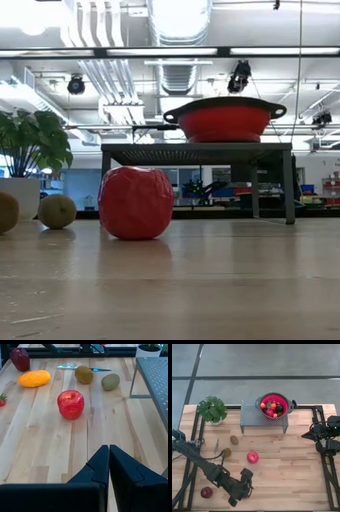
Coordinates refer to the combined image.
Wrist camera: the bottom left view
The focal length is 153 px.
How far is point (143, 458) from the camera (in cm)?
36.7
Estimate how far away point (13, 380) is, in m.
0.580
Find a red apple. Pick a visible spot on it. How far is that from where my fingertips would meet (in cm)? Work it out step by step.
Where the fingertips would meet: pixel (112, 453), depth ≈ 10.9 cm
Red apple: pixel (71, 403), depth ≈ 39.8 cm
Ahead = object depth - fingertip depth = 39.8 - 10.9 = 28.9 cm
Right of the fingertips ≈ -8.0 cm
Down from the fingertips ≈ -8.0 cm
Distance = sqrt(ahead^2 + right^2 + down^2) = sqrt(28.9^2 + (-8.0)^2 + (-8.0)^2) = 31.0 cm
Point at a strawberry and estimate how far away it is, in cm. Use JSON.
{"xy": [0, 399], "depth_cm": 47.8}
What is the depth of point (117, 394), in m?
0.529
